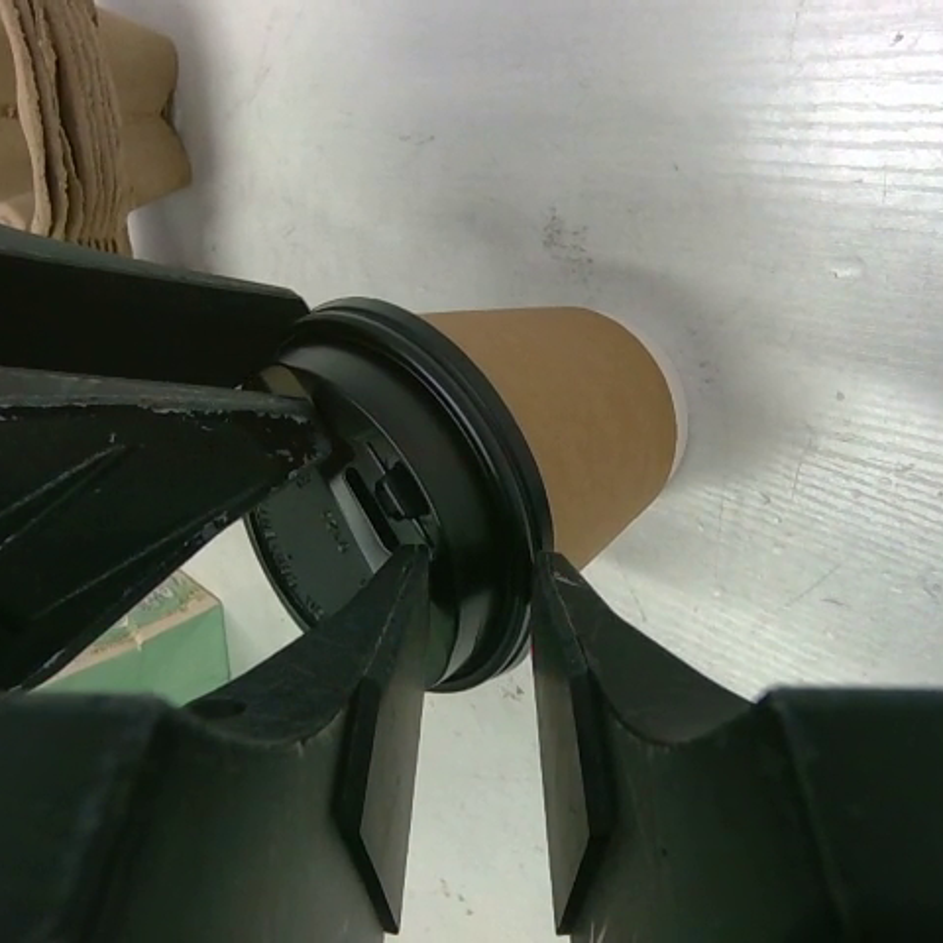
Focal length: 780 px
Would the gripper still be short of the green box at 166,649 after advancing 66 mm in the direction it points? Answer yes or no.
yes
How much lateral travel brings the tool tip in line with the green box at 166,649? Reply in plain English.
That's 185 mm to the left.
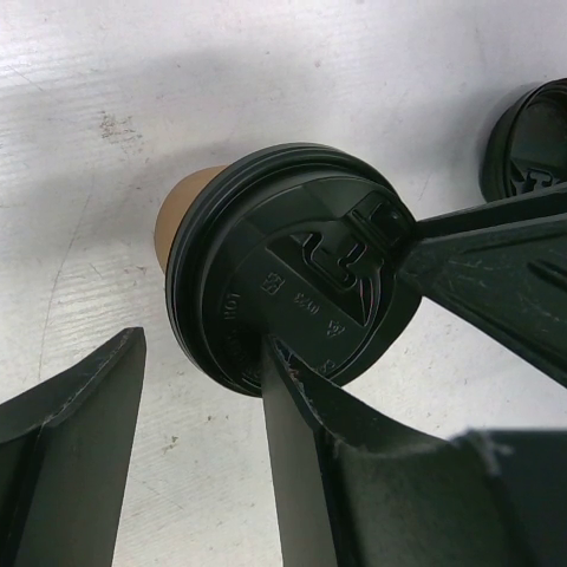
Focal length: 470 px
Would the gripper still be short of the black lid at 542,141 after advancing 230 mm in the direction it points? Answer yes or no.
no
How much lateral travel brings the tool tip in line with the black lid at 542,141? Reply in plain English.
That's 209 mm to the right.
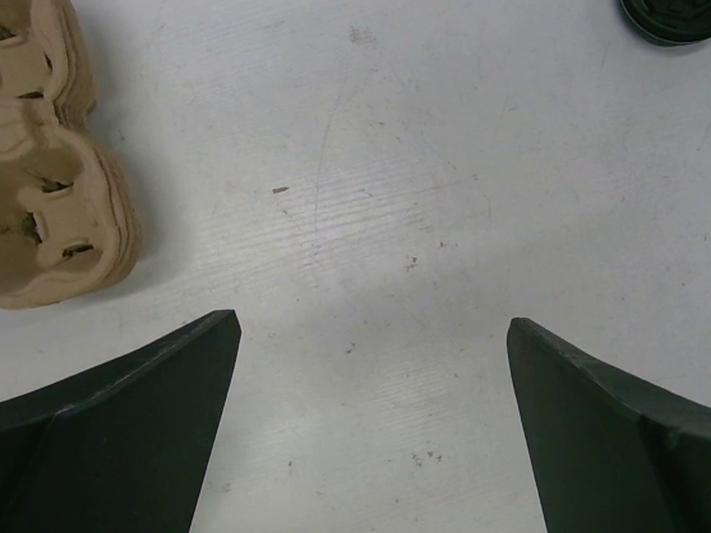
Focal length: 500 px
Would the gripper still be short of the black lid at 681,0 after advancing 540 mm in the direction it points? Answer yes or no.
no
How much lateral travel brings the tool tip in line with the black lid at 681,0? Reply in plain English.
That's 213 mm to the right.
